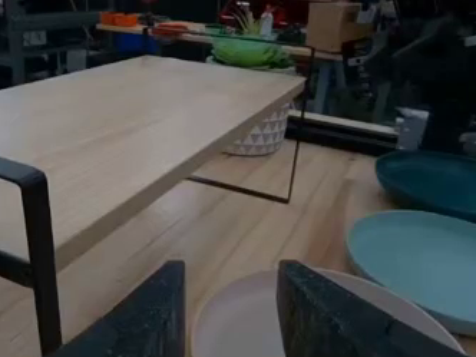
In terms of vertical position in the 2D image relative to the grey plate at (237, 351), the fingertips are further up.
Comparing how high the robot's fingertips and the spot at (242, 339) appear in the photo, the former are higher.
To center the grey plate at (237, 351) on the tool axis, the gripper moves 1in to the right and 6in down.
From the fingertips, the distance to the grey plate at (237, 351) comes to 9in.
